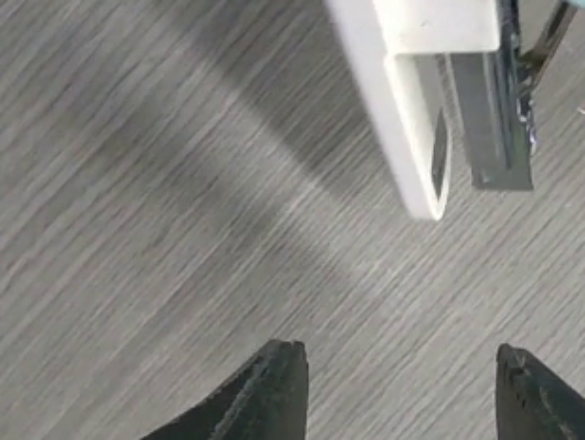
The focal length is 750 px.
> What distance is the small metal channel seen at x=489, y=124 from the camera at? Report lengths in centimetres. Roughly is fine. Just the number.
14
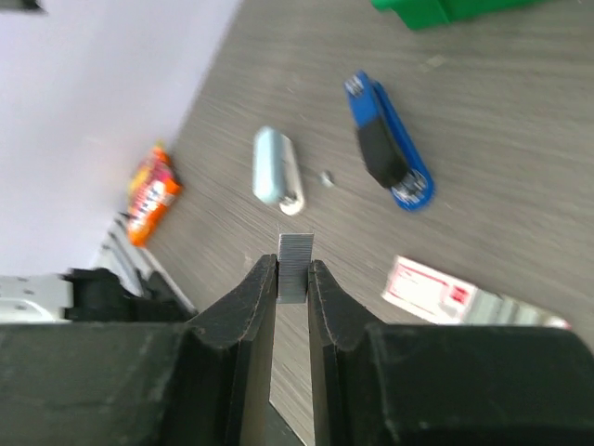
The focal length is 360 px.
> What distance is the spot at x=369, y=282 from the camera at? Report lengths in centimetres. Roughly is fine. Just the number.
33
